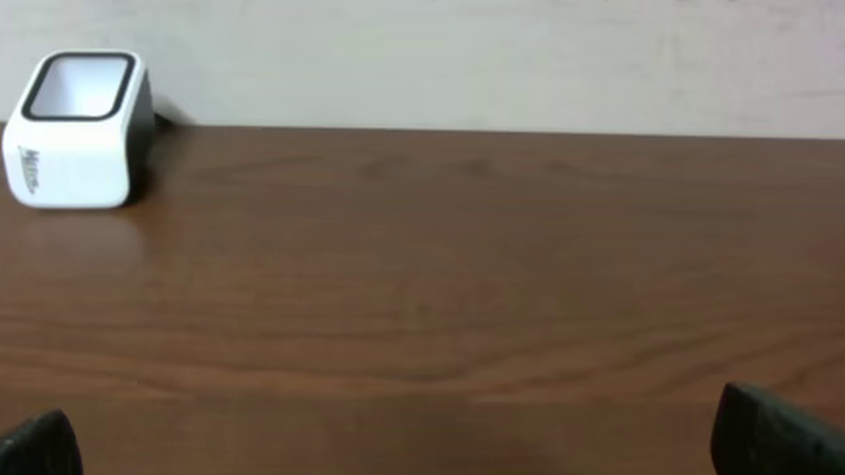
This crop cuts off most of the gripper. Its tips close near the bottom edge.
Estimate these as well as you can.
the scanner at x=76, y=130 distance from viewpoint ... 43.0 centimetres
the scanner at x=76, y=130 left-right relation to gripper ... left
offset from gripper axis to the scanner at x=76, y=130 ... 21.1 centimetres to the left, then 4.9 centimetres down
